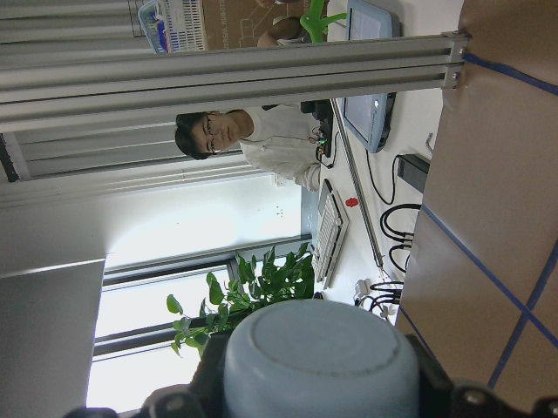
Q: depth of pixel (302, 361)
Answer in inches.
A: Pixel (302, 361) sits about 4.2 inches away.
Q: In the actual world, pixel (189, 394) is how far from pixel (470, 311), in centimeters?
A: Roughly 57.2 centimeters.
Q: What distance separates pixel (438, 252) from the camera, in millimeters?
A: 640 millimeters.
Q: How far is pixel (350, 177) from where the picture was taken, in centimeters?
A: Somewhere near 114.6 centimeters.
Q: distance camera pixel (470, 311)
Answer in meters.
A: Around 0.587 meters.
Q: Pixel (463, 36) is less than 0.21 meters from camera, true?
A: no
